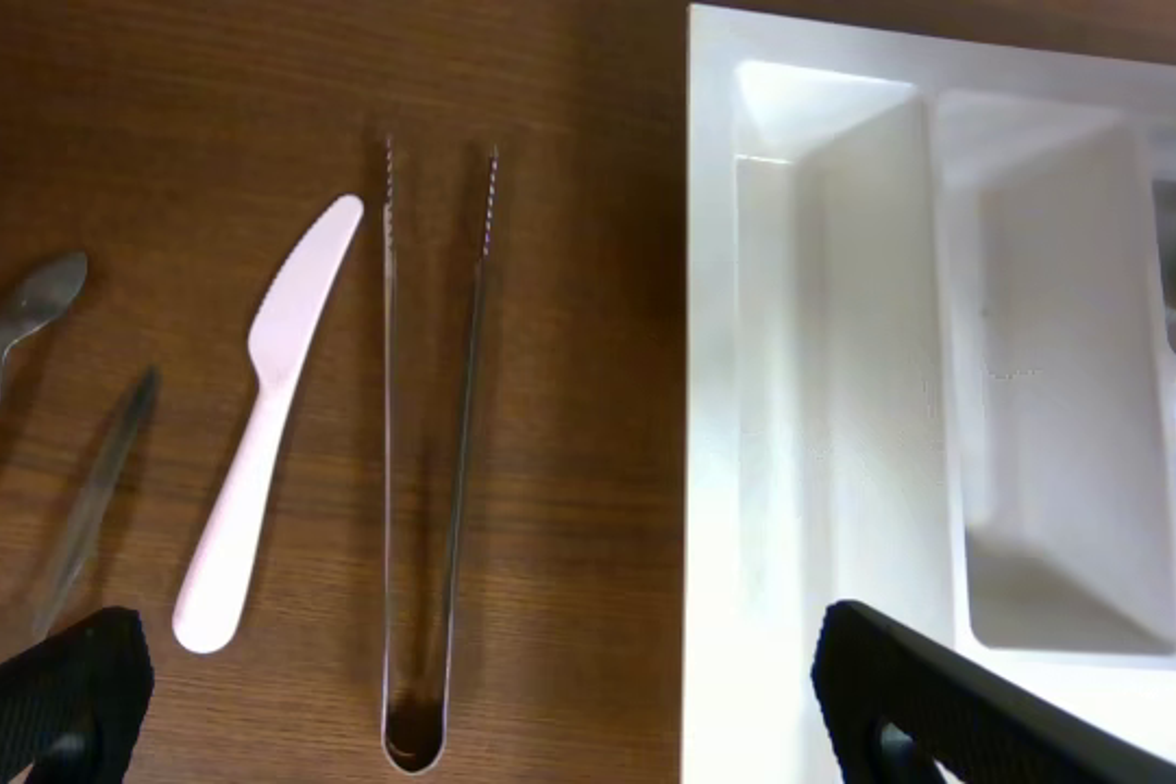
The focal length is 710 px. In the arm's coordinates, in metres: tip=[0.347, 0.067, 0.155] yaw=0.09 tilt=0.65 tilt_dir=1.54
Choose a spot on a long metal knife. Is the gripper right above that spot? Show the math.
Long metal knife: pixel (77, 545)
Where the gripper would land: (442, 571)
Error right in the picture ≈ -0.126 m
Error up in the picture ≈ 0.007 m
Picture right, in the arm's axes = (cos(yaw), sin(yaw)) = (cos(0.09), sin(0.09)) = (0.996, 0.090)
Picture up, in the arm's axes = (-sin(yaw), cos(yaw)) = (-0.090, 0.996)
Move = error right * picture right + error up * picture up = -0.126 * (0.996, 0.090) + 0.007 * (-0.090, 0.996) = (-0.126, -0.004) m
Target = tip + move = (0.347, 0.067) + (-0.126, -0.004) = (0.221, 0.063) m
Length of the move = sqrt((-0.126)^2 + (-0.004)^2) = 0.126 m
Lined up (within 0.02 m)? 0.126 >= 0.02, so no
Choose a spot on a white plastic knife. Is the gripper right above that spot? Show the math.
White plastic knife: pixel (290, 314)
Where the gripper would land: (442, 571)
Error right in the picture ≈ -0.058 m
Error up in the picture ≈ 0.093 m
Picture right, in the arm's axes = (cos(yaw), sin(yaw)) = (cos(0.09), sin(0.09)) = (0.996, 0.090)
Picture up, in the arm's axes = (-sin(yaw), cos(yaw)) = (-0.090, 0.996)
Move = error right * picture right + error up * picture up = -0.058 * (0.996, 0.090) + 0.093 * (-0.090, 0.996) = (-0.066, 0.087) m
Target = tip + move = (0.347, 0.067) + (-0.066, 0.087) = (0.281, 0.154) m
Length of the move = sqrt((-0.066)^2 + 0.087^2) = 0.109 m
Lined up (within 0.02 m)? 0.109 >= 0.02, so no
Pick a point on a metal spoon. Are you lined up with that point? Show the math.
Metal spoon: pixel (38, 301)
Where the gripper would land: (442, 571)
Error right in the picture ≈ -0.149 m
Error up in the picture ≈ 0.094 m
Picture right, in the arm's axes = (cos(yaw), sin(yaw)) = (cos(0.09), sin(0.09)) = (0.996, 0.090)
Picture up, in the arm's axes = (-sin(yaw), cos(yaw)) = (-0.090, 0.996)
Move = error right * picture right + error up * picture up = -0.149 * (0.996, 0.090) + 0.094 * (-0.090, 0.996) = (-0.157, 0.080) m
Target = tip + move = (0.347, 0.067) + (-0.157, 0.080) = (0.190, 0.147) m
Length of the move = sqrt((-0.157)^2 + 0.080^2) = 0.176 m
Lined up (within 0.02 m)? 0.176 >= 0.02, so no
